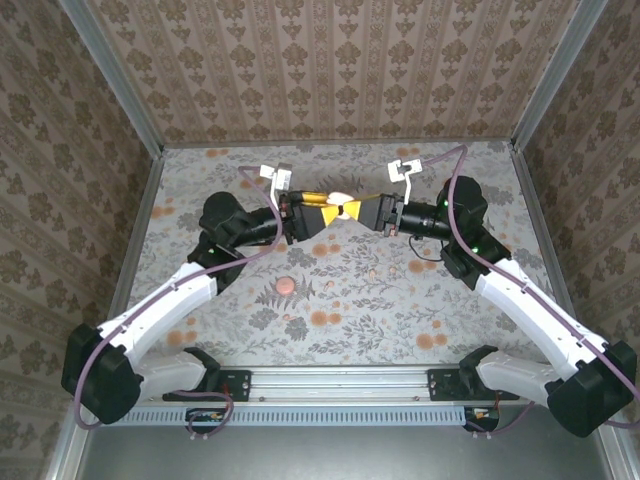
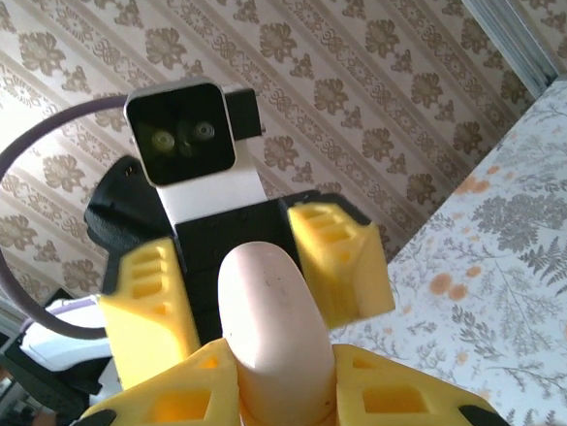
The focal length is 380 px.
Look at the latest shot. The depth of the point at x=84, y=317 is 36.1 cm.
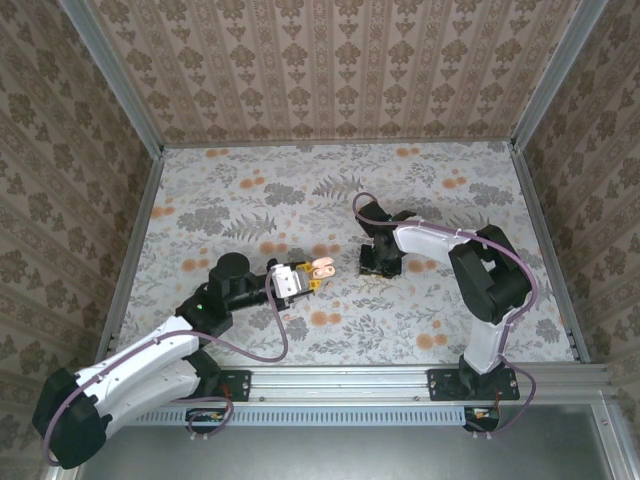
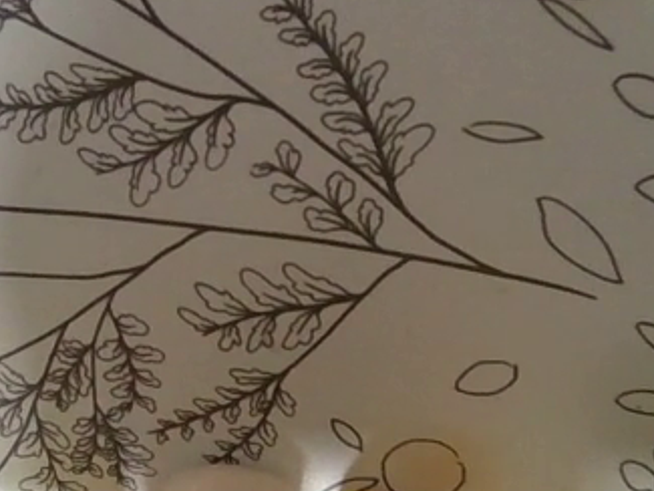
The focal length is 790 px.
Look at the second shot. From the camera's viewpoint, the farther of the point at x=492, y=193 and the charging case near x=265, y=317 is the point at x=492, y=193.
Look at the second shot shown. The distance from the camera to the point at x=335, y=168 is 75.2 cm.
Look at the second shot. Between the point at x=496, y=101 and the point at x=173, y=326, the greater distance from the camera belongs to the point at x=496, y=101.
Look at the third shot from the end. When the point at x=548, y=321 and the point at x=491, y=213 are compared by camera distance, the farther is the point at x=491, y=213.
